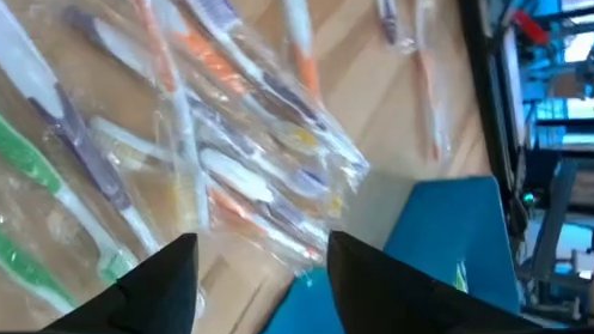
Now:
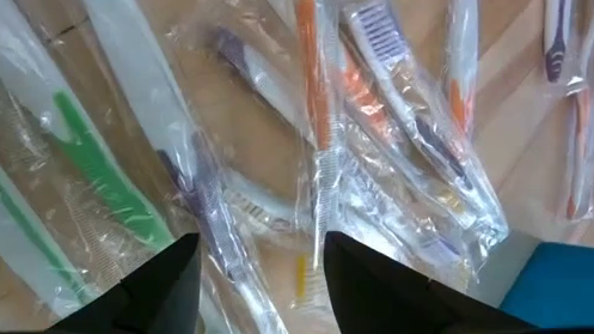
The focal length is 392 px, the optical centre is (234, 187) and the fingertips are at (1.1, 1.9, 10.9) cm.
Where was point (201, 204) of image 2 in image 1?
[70, 139]
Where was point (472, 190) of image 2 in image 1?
[326, 131]
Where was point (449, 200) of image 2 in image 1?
[306, 139]
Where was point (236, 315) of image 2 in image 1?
[124, 236]
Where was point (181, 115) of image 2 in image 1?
[42, 70]
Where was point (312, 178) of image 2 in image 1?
[165, 118]
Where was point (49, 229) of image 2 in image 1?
out of view
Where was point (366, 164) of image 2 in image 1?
[221, 110]
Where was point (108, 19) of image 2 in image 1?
out of view
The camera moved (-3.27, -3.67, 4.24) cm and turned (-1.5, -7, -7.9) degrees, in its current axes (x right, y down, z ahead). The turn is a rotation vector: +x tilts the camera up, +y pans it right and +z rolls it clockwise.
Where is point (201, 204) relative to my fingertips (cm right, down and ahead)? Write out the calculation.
In image 1: (70, 139)
Lens distortion: small
Corrected for the turn = (70, 139) rotated by (1.5, 7, 7.9) degrees = (132, 113)
Parallax in y = 113 - 204 = -91 px
Pixels from centre = 113 - 187 = -74 px
Depth = (focal length * move down - pixels from centre * move ahead) / parallax = (392 * (-3.67) - (-74) * 4.24) / (-91) = (-1438.64 - (-313.76)) / (-91) = -1124.88 / (-91) = 12.4 cm
Right of the camera = (x - centre x) * depth / focal length = (201 - 234) * 12.4 / 392 = -1.0 cm
Down from the camera = (y - centre y) * depth / focal length = (204 - 187) * 12.4 / 392 = 0.5 cm
Offset = (right, down, depth) - fingertips = (-1.0, 0.5, 12.4) - (1.1, 1.9, 10.9) = (-2.1, -1.4, 1.5) cm
Between the fingers? no
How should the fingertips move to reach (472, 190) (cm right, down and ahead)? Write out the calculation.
In image 1: (326, 131)
Lens distortion: small
Corrected for the turn = (326, 131) rotated by (1.5, 7, 7.9) degrees = (387, 135)
Parallax in x = 387 - 472 = -85 px
Pixels from centre = 387 - 234 = 153 px
Depth = (focal length * move right - pixels from centre * move ahead) / parallax = (392 * (-3.27) - 153 * 4.24) / (-85) = (-1281.84 - 648.72) / (-85) = -1930.56 / (-85) = 22.7 cm
Right of the camera: about 14.0 cm
Down from the camera: about 0.2 cm
Offset = (right, down, depth) - fingertips = (14.0, 0.2, 22.7) - (1.1, 1.9, 10.9) = (12.9, -1.7, 11.8) cm
Between the fingers? no
